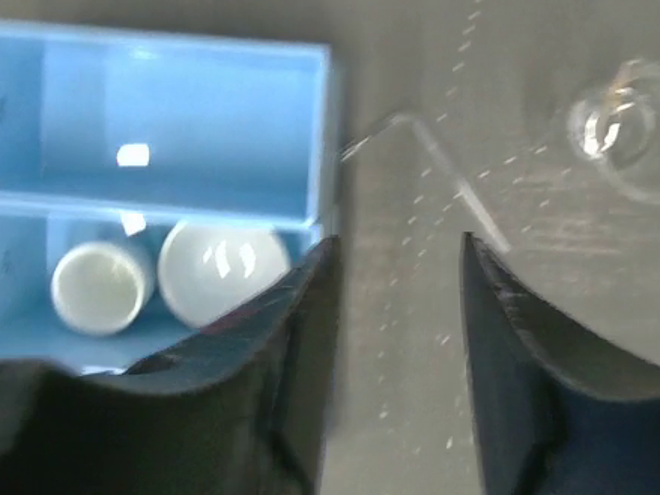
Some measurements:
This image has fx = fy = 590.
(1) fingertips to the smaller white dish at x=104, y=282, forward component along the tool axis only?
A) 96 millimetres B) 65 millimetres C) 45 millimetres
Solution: B
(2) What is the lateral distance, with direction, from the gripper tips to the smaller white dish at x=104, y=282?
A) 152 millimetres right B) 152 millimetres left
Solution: B
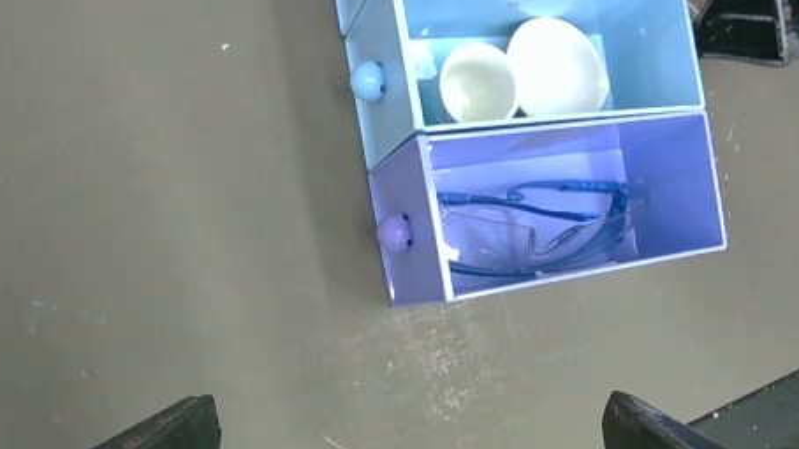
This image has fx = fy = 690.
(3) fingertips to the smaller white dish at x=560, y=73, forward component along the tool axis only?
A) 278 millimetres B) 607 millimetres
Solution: A
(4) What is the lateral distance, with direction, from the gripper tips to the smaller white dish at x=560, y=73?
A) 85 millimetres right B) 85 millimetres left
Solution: A
